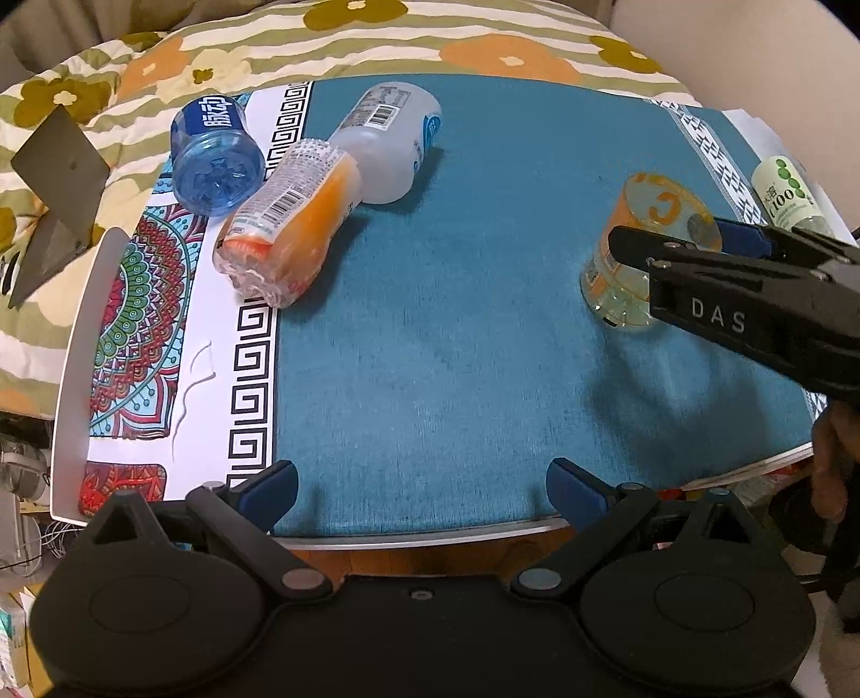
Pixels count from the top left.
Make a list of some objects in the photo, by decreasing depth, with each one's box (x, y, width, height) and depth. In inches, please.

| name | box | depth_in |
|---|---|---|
| blue plastic bottle | [170, 94, 95, 123] | 8.2 |
| clear plastic bottle | [329, 82, 112, 122] | 7.9 |
| orange packaged bread | [213, 139, 149, 169] | 7.0 |

